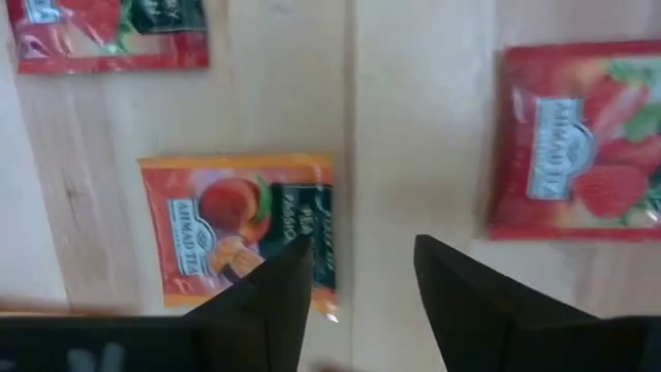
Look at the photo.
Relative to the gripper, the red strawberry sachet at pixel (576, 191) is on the right.
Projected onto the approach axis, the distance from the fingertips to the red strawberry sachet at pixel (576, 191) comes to 0.005m.
